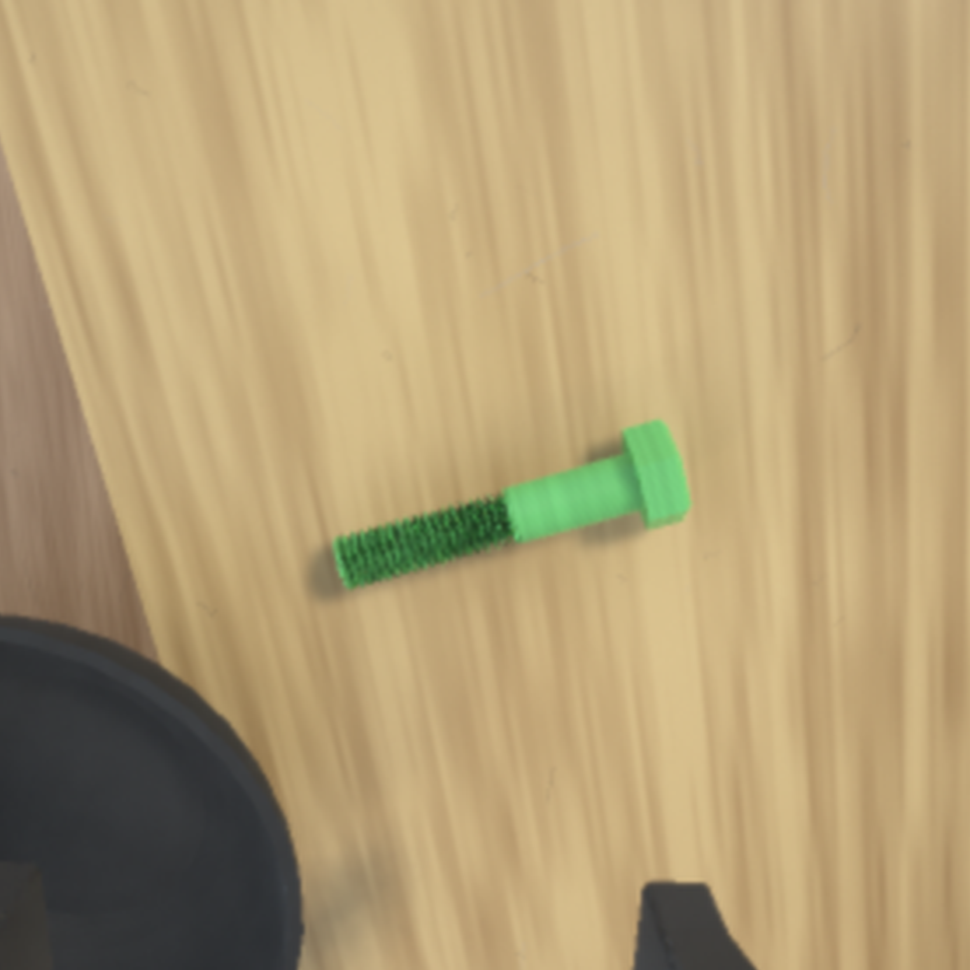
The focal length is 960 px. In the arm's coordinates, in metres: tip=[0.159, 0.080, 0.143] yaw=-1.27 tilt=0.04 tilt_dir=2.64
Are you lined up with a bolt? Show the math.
Bolt: pixel (530, 509)
Going straight down, the gripper lands at: (382, 654)
Gap right in the image ≈ 0.030 m
Gap up in the image ≈ 0.040 m
Image right, in the arm's axes = (cos(yaw), sin(yaw)) = (cos(-1.27), sin(-1.27)) = (0.296, -0.955)
Image up, in the arm's axes = (-sin(yaw), cos(yaw)) = (0.955, 0.296)
Move = gap right · image right + gap up · image up = 0.030 · (0.296, -0.955) + 0.040 · (0.955, 0.296) = (0.047, -0.017) m
Target = tip + move = (0.159, 0.080) + (0.047, -0.017) = (0.206, 0.063) m
Distance to move = √(0.047² + (-0.017)²) = 0.050 m
Lined up (within 0.02 m)? 0.050 ≥ 0.02, so no
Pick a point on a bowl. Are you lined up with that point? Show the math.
Bowl: pixel (12, 772)
Going straight down, the gripper lands at: (382, 654)
Gap right in the image ≈ -0.087 m
Gap up in the image ≈ -0.032 m
Image right, in the arm's axes = (cos(yaw), sin(yaw)) = (cos(-1.27), sin(-1.27)) = (0.296, -0.955)
Image up, in the arm's axes = (-sin(yaw), cos(yaw)) = (0.955, 0.296)
Move = gap right · image right + gap up · image up = -0.087 · (0.296, -0.955) + (-0.032) · (0.955, 0.296) = (-0.056, 0.074) m
Target = tip + move = (0.159, 0.080) + (-0.056, 0.074) = (0.103, 0.154) m
Distance to move = √((-0.056)² + 0.074²) = 0.093 m
Lined up (within 0.02 m)? 0.093 ≥ 0.02, so no
